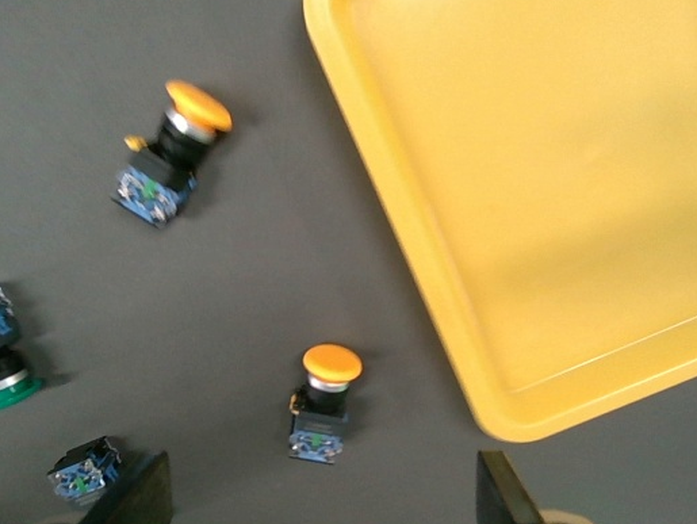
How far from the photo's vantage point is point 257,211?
0.341 meters

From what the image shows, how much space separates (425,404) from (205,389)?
16.2 centimetres

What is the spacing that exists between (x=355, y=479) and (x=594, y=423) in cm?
19.0

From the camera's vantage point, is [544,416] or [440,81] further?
[544,416]

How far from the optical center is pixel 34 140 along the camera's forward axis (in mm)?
322

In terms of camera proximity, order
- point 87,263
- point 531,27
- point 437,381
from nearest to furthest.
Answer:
point 531,27 → point 87,263 → point 437,381

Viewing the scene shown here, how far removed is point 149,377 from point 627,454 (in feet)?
1.220

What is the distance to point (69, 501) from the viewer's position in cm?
36.5

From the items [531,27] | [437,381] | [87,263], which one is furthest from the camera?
[437,381]

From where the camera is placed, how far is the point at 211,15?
30.7cm

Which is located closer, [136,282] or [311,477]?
[136,282]

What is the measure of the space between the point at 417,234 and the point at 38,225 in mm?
243

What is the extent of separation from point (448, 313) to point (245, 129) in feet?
0.561

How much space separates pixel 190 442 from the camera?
0.387 meters

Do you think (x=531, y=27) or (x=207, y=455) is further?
(x=207, y=455)

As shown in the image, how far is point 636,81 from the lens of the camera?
32.3 centimetres

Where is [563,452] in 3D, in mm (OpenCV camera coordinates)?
(169, 150, 403)

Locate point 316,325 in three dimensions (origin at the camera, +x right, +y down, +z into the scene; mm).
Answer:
(-23, 45, 365)

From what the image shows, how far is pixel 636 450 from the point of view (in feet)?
1.328

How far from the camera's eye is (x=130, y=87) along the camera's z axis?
316 millimetres

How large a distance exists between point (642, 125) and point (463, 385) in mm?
200

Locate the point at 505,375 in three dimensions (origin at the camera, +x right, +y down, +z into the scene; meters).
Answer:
(0.114, 0.083, 0.378)

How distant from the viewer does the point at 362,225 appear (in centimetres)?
34.5
